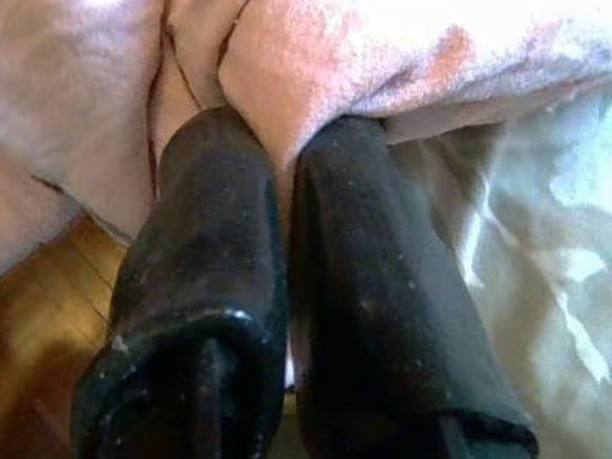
Quick check: how far is point (264, 177) from point (19, 359)? In centimetres, please. Straight line: 59.3cm.
Quick check: how far is point (93, 306) from point (362, 228)? In centimetres, please. Straight line: 57.6cm.
Quick check: how far is point (527, 443) from point (322, 176)? In centimetres, please. Straight line: 3.9cm.
what depth is point (322, 176) at
In centimetres, please. That's 6.8cm.
Point (93, 306) — depth? In centimetres, please. Roughly 58.8cm.
camera to point (19, 359) longer than camera to point (362, 228)? Return a boolean. True
Please report the distance between the lens and point (264, 177). In centimetres, please. It's 6.7cm away.
